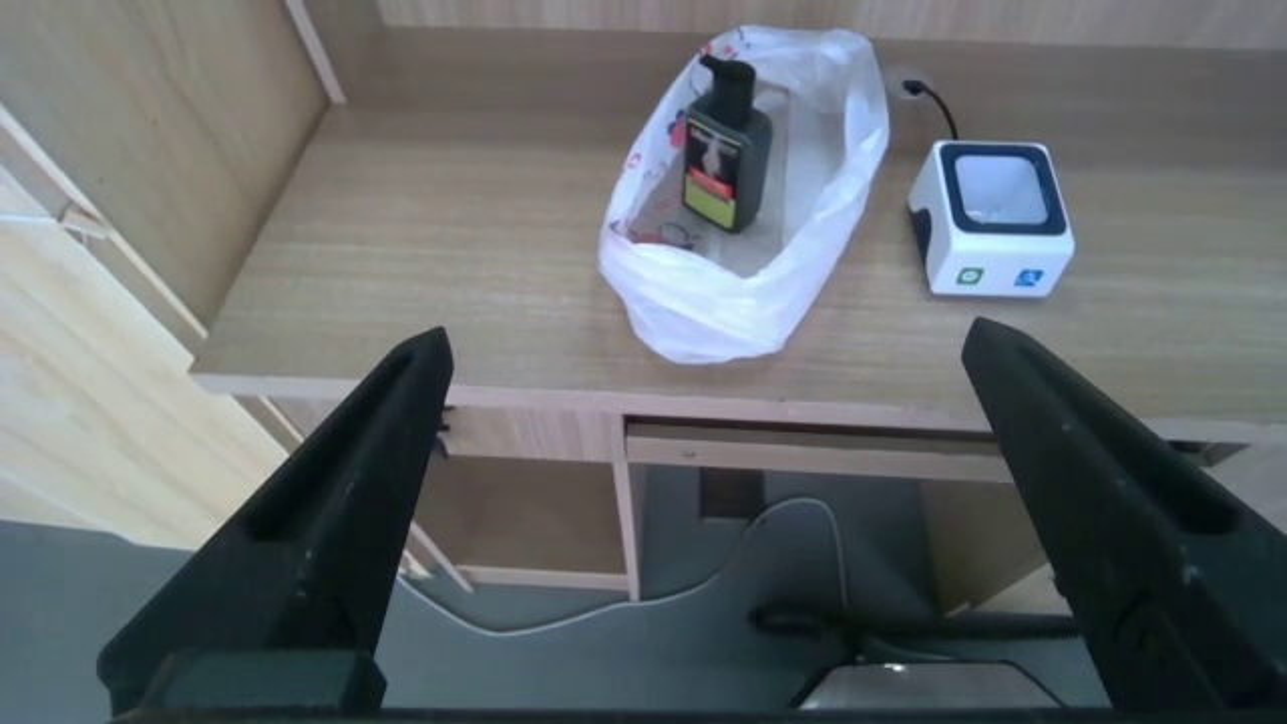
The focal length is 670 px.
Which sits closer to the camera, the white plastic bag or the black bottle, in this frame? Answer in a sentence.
The black bottle is nearer.
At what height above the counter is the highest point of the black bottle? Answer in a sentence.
Its top is 0.131 m up.
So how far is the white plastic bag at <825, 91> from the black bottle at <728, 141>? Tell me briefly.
0.186 m or so.
